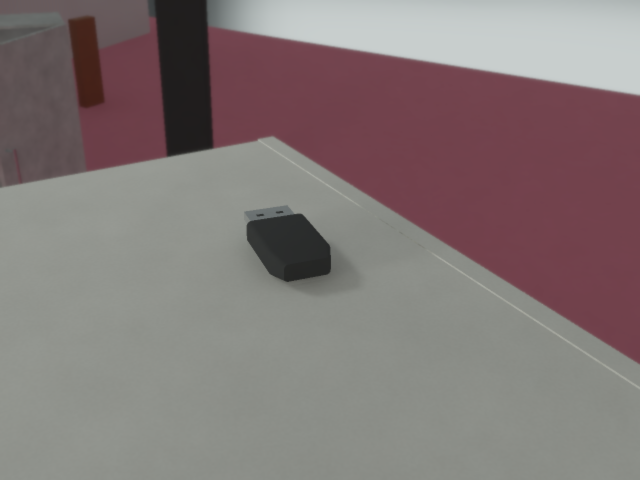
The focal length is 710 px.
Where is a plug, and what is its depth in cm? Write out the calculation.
Position in the image: (287, 243)
Edges: (253, 248), (323, 238)
Apparent span = √((323 - 253)² + (248 - 238)²) = 71 px
True span ≈ 2.0 cm
Distance = focal length × true span / apparent span = 710 × 2.0 / 71 = 20.0 cm
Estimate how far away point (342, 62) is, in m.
4.924
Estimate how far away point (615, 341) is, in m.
2.085
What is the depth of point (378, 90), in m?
4.337
